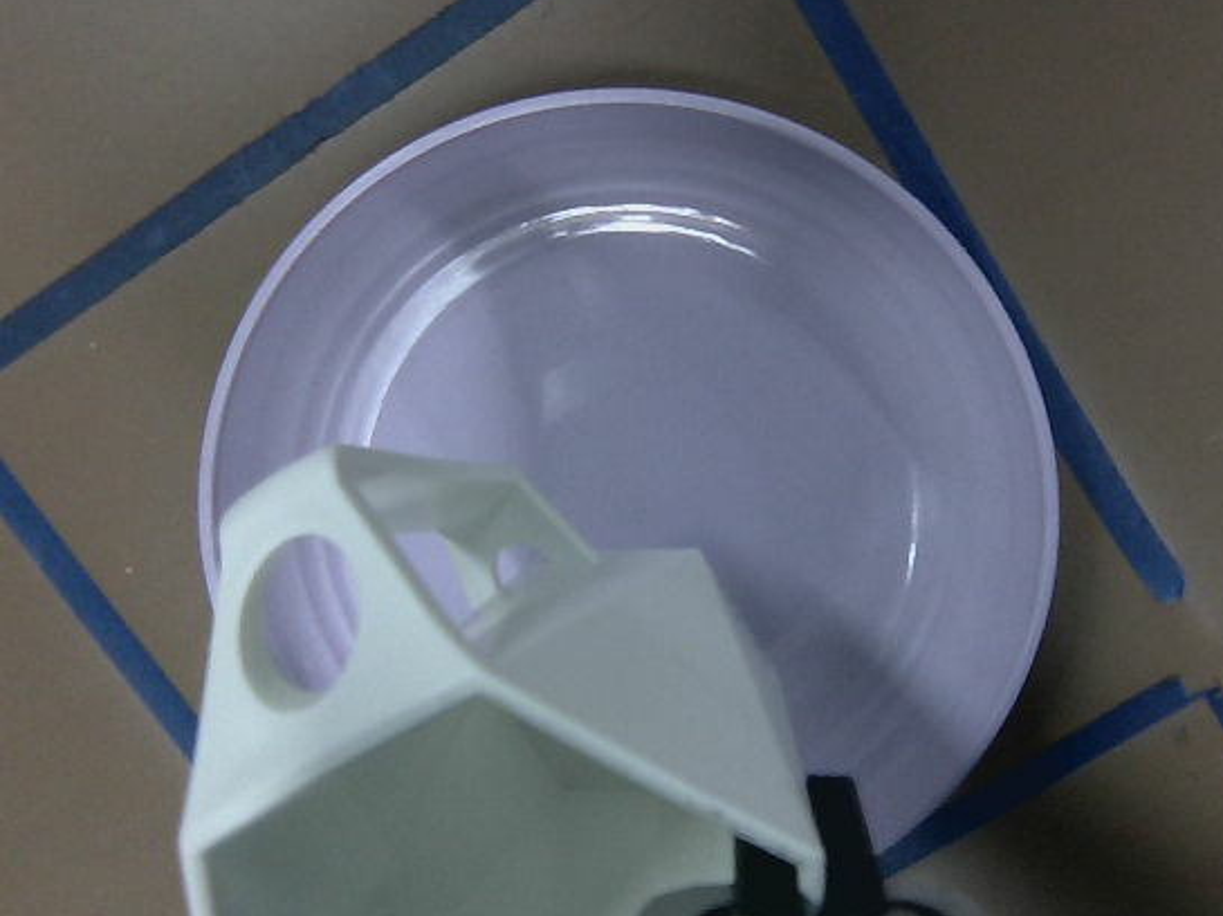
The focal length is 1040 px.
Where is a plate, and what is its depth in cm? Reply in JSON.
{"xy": [660, 301], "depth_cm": 25.6}
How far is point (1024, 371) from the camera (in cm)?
23.6
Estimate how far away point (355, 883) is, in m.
0.182
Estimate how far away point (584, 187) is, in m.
0.247
